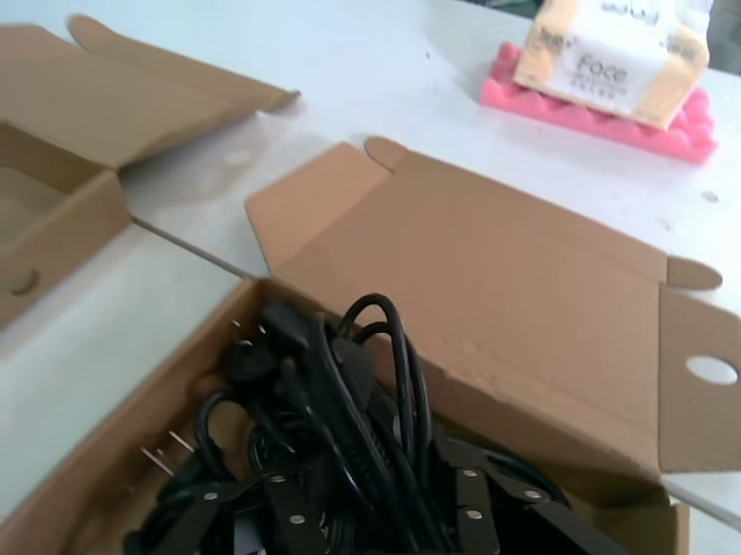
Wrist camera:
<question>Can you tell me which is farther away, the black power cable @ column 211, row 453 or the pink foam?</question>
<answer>the pink foam</answer>
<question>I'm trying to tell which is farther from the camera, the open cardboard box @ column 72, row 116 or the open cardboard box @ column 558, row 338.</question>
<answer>the open cardboard box @ column 72, row 116</answer>
